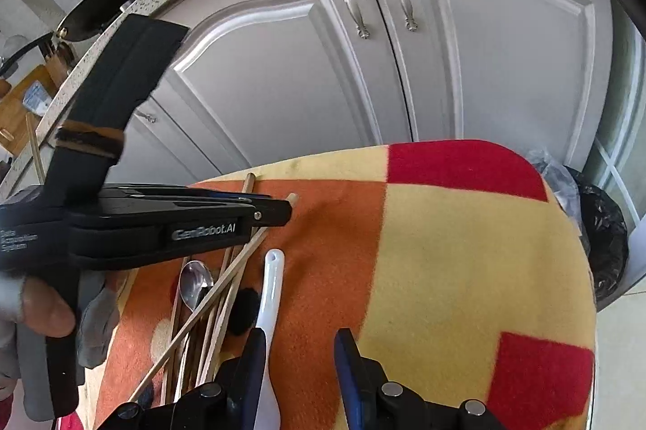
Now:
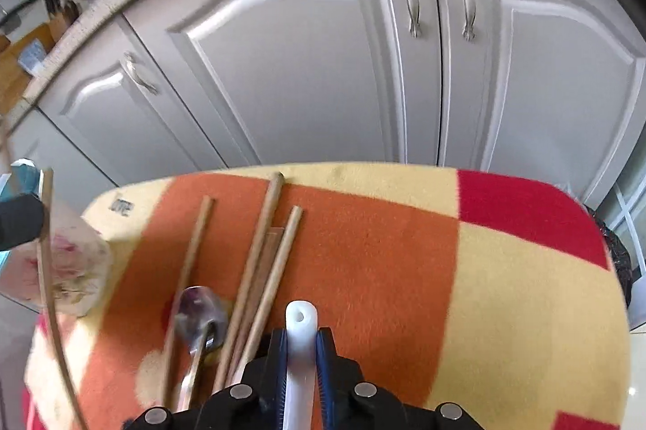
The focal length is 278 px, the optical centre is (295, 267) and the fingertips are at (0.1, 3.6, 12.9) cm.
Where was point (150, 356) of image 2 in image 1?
[162, 324]
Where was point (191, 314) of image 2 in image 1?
[189, 281]
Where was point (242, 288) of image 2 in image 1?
[224, 259]
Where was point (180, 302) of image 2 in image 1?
[182, 274]
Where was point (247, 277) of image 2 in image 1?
[228, 250]
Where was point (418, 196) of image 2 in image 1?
[353, 171]
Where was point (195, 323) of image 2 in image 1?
[192, 287]
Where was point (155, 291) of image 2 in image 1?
[164, 273]
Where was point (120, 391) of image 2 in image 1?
[138, 358]
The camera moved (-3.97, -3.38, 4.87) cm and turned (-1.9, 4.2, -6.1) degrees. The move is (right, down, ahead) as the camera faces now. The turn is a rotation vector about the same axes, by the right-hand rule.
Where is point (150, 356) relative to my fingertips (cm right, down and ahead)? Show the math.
Match in image 1: (162, 324)
Lens distortion: too large to triangulate
Estimated depth ≈ 17.5 cm
Right of the camera ≈ -10.5 cm
Down from the camera ≈ 6.5 cm
From the fingertips = (right, down, depth) - fingertips = (-10.5, 6.5, 17.5) - (0.1, 3.6, 12.9) = (-10.6, 2.9, 4.6) cm
Is that point where the fingertips would close? no
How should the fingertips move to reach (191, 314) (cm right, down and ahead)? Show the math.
Match in image 1: (189, 281)
Lens distortion: small
Without the rotation = (189, 281) rotated by (1.9, -4.2, 6.1) degrees = (165, 259)
Shift in y = 259 - 314 = -55 px
Pixels from centre = 259 - 267 = -8 px
Depth = (focal length * move down - pixels from centre * move ahead) / shift = (278 * (-3.38) - (-8) * 4.87) / (-55) = (-939.64 - (-38.96)) / (-55) = -900.68 / (-55) = 16.4 cm
Right of the camera ≈ -6.5 cm
Down from the camera ≈ 3.0 cm
From the fingertips = (right, down, depth) - fingertips = (-6.5, 3.0, 16.4) - (0.1, 3.6, 12.9) = (-6.6, -0.6, 3.5) cm
Is that point where the fingertips would close? no
